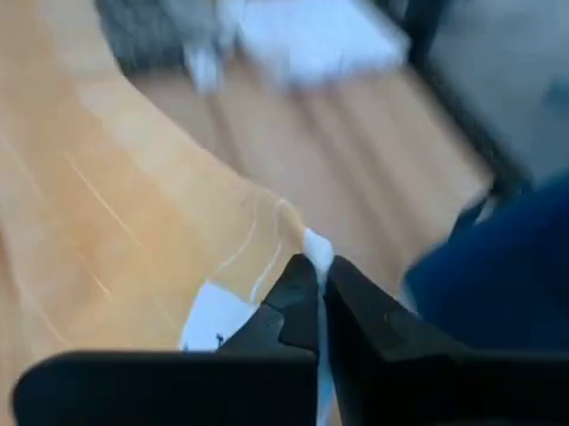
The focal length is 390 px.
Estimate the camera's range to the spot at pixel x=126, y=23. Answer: About 19 inches.
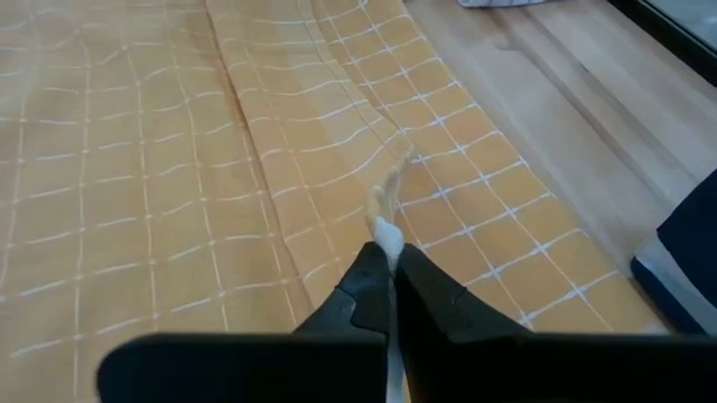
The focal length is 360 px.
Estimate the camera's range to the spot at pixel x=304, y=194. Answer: About 9 inches.
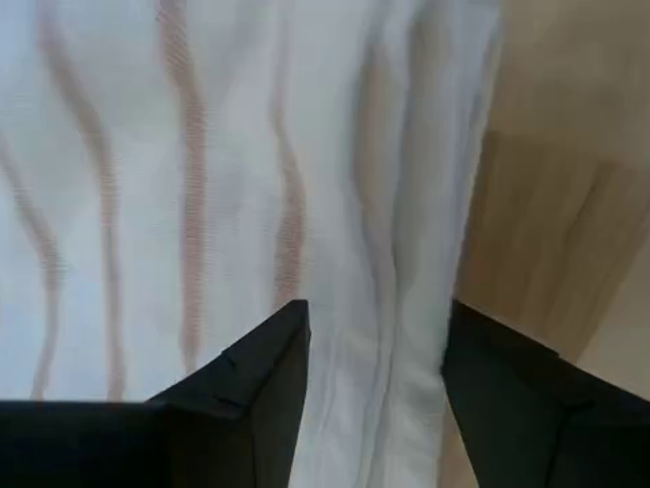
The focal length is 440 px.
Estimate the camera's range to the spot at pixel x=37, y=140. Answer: About 6 inches.
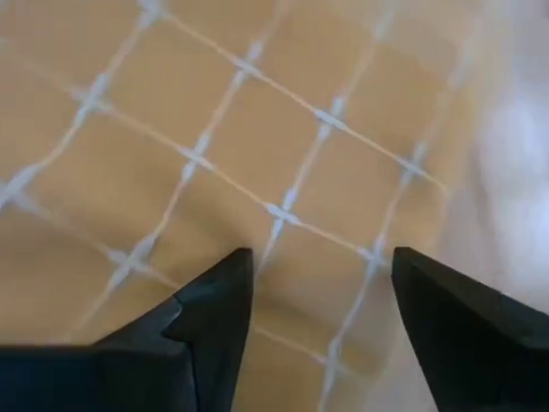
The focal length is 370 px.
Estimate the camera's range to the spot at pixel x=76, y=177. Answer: About 4 inches.
